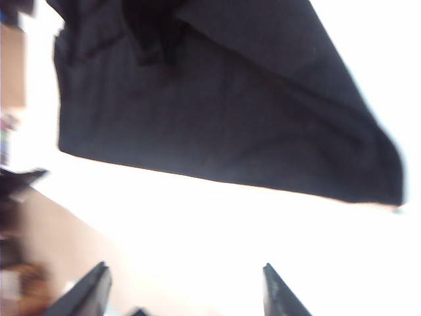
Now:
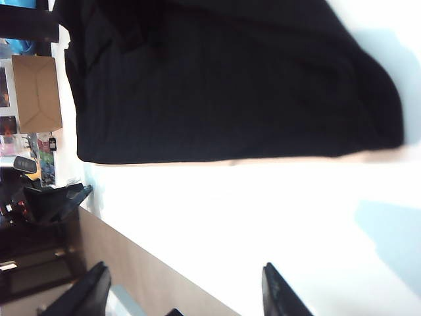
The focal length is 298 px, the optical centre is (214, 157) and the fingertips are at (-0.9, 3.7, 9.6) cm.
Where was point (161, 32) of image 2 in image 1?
[178, 51]
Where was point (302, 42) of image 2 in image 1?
[327, 106]
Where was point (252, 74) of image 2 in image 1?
[274, 117]
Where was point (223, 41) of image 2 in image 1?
[247, 80]
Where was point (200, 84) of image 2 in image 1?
[217, 110]
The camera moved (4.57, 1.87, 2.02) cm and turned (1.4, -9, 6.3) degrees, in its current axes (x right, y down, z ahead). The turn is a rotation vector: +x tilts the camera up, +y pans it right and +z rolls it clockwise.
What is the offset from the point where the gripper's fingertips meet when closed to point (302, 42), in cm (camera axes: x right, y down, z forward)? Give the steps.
Match in image 1: (327, 106)
Lens distortion: small
Corrected for the turn = (327, 106) rotated by (-1.4, 9, -6.3) degrees = (377, 94)
Disparity in x = 377 − 302 = 75 px
Pixels from centre = 377 − 214 = 163 px
Depth = (focal length × move right − pixels from centre × move ahead) ÷ disparity = (298 × 4.57 − 163 × 2.02) ÷ 75 = (1361.86 − 329.26) ÷ 75 = 1032.6 ÷ 75 = 13.8 cm
Right of the camera = (x − centre x) × depth ÷ focal length = (302 − 214) × 13.8 ÷ 298 = 4.1 cm
Down from the camera = (y − centre y) × depth ÷ focal length = (42 − 157) × 13.8 ÷ 298 = -5.3 cm
From the fingertips = (right, down, depth) − fingertips = (4.1, -5.3, 13.8) − (-0.9, 3.7, 9.6) = (5.0, -9.0, 4.2) cm
Between the fingers? no
